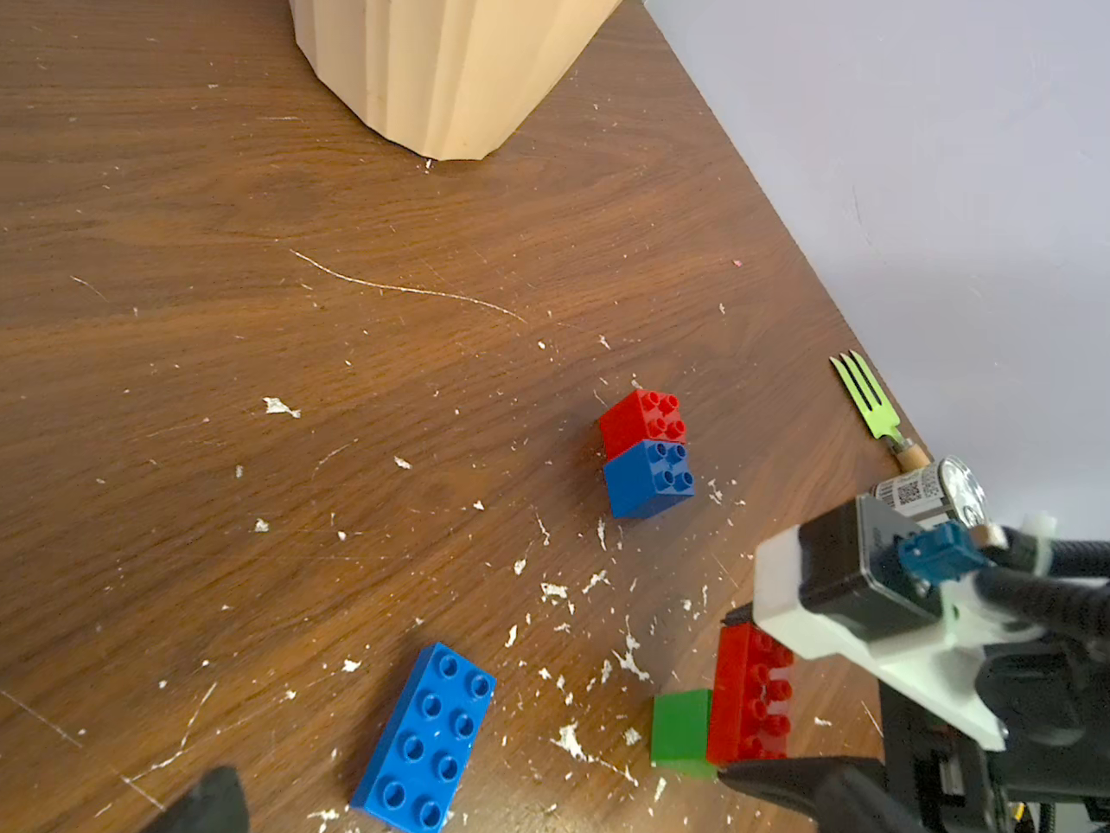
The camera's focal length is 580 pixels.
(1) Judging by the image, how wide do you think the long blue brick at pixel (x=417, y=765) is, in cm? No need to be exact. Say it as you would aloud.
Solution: Four centimetres
